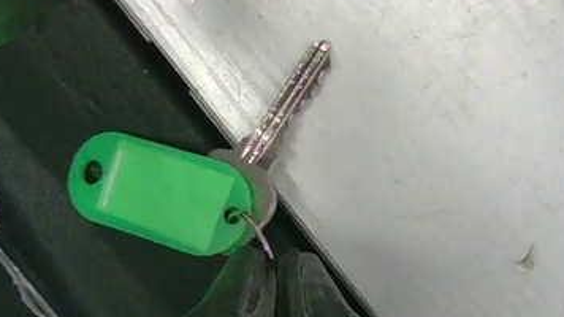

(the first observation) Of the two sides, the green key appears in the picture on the left.
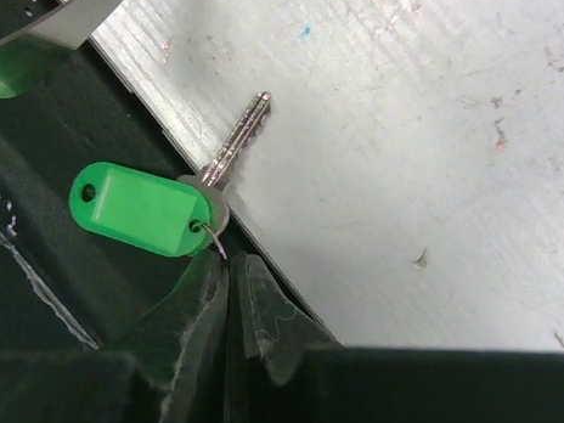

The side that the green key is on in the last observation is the left.
